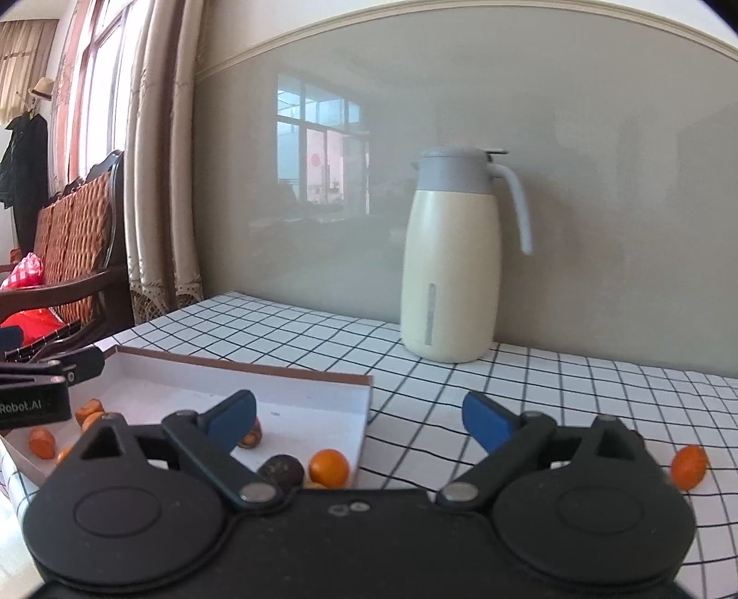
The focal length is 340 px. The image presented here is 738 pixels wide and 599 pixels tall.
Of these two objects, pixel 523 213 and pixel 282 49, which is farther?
pixel 282 49

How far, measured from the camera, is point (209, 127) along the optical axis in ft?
2.231

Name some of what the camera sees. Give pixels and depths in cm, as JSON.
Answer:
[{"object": "cream thermos jug", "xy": [450, 258], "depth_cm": 39.6}, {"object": "shallow white box tray", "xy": [318, 406], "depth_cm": 33.6}]

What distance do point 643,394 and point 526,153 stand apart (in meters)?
0.369

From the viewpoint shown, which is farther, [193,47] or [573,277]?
[193,47]

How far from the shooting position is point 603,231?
38.9cm

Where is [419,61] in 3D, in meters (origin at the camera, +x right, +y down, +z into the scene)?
(0.093, -0.401, 0.437)

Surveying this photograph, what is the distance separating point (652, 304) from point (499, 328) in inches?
10.12

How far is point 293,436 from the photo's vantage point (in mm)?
299

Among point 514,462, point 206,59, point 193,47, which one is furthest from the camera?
point 206,59

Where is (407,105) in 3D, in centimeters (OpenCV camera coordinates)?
(7.4, -32.9, 47.1)

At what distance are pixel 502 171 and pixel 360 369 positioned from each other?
304 mm

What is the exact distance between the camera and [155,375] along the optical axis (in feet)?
1.175

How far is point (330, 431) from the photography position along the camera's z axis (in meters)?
0.307

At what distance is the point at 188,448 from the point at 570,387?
42.4 cm

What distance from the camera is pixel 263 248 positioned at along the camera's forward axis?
0.686 m

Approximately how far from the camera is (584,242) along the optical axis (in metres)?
0.407

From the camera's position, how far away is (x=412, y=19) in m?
0.414
